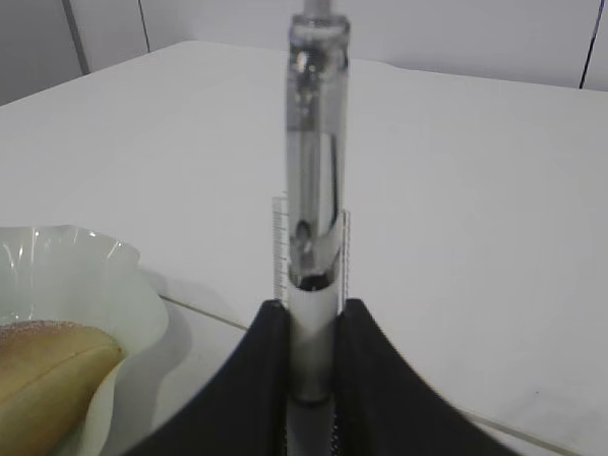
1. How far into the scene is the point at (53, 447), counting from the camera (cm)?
25.0 centimeters
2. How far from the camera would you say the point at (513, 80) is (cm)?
74.1 centimeters
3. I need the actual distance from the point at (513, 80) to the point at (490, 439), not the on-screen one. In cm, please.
77.5 centimeters
